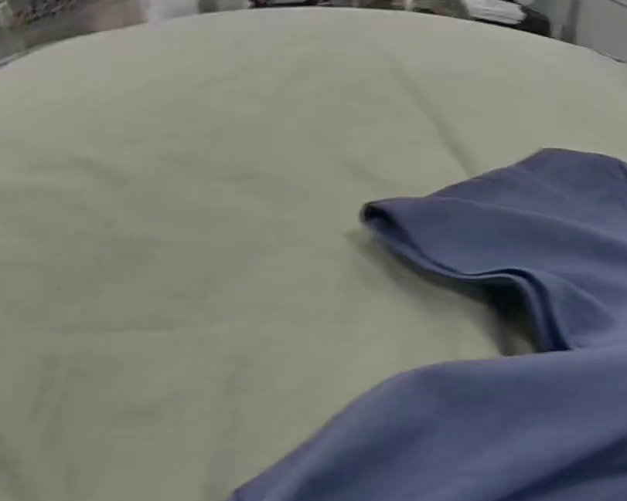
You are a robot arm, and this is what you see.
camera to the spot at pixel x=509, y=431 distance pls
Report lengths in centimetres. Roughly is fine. ~12 centimeters
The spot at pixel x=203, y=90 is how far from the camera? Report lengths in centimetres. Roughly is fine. ~41 centimeters
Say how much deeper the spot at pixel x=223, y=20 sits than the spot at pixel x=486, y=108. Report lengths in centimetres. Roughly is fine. ~33 centimeters
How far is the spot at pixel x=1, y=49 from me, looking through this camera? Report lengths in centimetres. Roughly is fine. ~401 centimeters
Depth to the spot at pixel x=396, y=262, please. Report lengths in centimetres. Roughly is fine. ~21 centimeters
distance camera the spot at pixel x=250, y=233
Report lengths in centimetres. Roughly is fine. ~23 centimeters
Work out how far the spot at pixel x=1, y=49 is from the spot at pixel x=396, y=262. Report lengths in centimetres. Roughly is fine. ~570 centimeters
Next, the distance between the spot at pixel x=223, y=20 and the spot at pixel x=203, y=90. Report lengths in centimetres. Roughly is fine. ~41 centimeters
